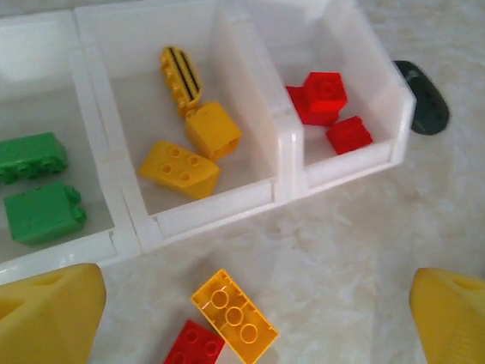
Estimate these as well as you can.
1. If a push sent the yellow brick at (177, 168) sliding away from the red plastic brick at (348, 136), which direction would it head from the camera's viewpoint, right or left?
left
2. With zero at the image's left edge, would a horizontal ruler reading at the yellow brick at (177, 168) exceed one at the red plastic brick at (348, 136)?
no
